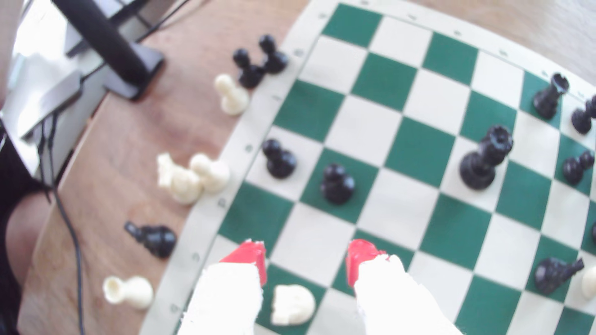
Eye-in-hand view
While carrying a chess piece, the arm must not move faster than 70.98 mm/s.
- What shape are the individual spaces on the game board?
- The spaces on the board are square.
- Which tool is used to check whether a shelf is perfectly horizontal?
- A spirit level
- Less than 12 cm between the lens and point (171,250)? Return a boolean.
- false
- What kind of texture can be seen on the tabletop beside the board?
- Wood grain
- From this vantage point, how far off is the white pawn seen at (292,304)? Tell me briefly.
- 17.9 cm from the camera.
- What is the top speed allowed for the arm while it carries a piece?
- The arm may move at up to 70.98 mm/s.
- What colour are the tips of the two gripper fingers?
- The gripper's fingertips are red.
